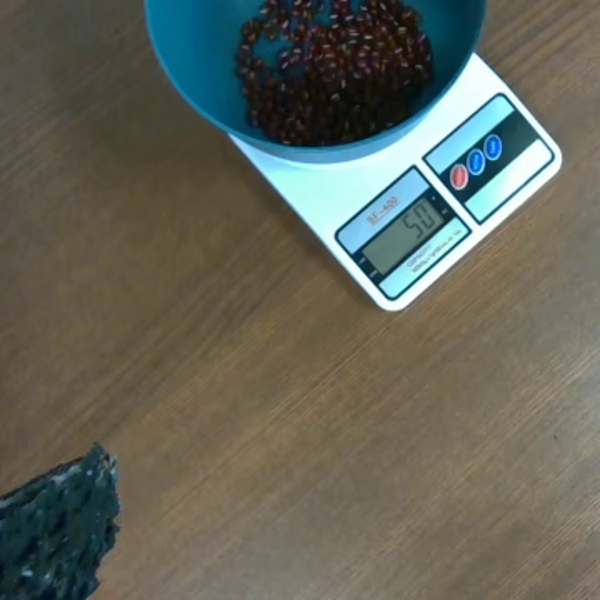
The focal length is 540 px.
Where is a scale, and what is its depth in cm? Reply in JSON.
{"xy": [402, 207], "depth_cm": 33.5}
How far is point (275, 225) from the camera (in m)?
0.355
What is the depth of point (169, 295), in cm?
35.1
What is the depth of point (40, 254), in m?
0.355
